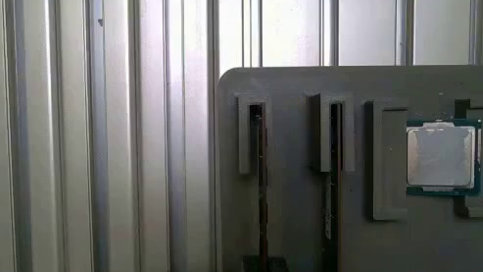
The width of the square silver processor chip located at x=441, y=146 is 3.1 centimetres.
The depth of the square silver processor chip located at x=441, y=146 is 18.3 centimetres.
